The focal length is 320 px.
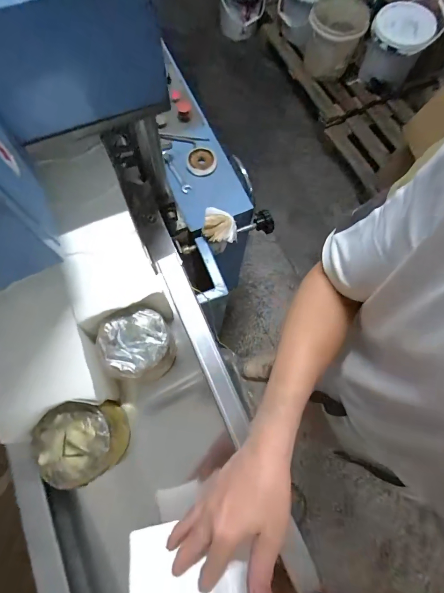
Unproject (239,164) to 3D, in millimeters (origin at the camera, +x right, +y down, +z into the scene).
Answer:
(47, -368, 891)

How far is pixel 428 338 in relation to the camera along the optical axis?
27.8 cm

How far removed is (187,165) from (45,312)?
1.714 ft

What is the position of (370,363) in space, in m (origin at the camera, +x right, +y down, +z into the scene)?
(0.170, 0.076, 0.375)

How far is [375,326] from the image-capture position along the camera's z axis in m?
0.347

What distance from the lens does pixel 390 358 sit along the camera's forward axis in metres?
0.332

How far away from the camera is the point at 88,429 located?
395 millimetres

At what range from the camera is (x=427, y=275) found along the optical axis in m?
0.265

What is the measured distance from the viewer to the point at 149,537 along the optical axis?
0.379m

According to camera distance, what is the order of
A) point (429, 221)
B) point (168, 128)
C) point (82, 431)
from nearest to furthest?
1. point (429, 221)
2. point (82, 431)
3. point (168, 128)

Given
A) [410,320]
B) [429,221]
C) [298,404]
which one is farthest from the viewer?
[298,404]

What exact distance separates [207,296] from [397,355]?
43.2cm

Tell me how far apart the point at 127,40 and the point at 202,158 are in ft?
1.527

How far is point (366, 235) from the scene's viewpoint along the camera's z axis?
0.330 meters

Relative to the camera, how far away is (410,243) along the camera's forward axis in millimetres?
271

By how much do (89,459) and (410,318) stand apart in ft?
1.234

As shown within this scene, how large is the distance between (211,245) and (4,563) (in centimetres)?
74.2

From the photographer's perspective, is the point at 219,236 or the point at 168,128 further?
the point at 168,128

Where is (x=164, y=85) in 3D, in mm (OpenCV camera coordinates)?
(-72, -263, 397)

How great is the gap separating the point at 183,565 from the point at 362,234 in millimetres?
394

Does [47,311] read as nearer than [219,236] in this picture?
Yes

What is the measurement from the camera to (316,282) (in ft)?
1.322

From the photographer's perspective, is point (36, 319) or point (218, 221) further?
point (218, 221)
